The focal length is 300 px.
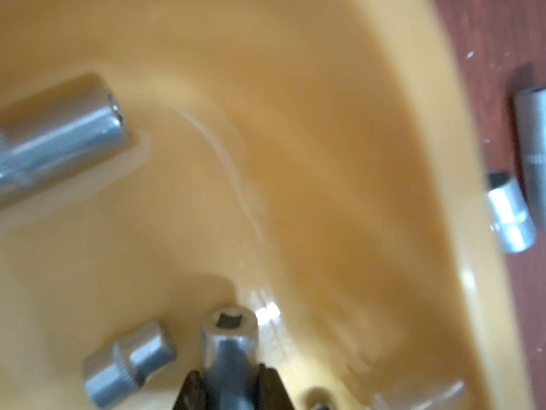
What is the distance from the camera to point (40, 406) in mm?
86

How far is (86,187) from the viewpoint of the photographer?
0.258 ft

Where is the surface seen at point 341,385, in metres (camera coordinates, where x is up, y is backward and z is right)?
(-0.061, -0.112, 0.024)

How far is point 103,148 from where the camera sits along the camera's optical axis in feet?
0.238

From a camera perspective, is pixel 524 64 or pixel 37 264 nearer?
pixel 37 264

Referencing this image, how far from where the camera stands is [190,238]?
0.293 feet

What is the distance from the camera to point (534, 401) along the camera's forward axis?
0.480ft

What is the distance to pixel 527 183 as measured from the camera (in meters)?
0.121

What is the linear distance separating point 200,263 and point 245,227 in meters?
0.018

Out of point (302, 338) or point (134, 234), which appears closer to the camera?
point (134, 234)

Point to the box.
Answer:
(390, 120)

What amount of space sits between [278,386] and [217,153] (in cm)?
6.3

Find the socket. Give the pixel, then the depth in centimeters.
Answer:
(227,352), 7.6 centimeters

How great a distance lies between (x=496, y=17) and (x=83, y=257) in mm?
149

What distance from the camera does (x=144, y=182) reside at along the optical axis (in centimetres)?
8.3

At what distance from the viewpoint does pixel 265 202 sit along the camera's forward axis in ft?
0.303

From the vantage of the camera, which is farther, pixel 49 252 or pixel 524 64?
pixel 524 64

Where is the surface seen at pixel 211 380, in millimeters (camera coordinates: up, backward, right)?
(-44, -77, -17)

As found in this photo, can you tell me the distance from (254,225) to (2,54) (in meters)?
0.079
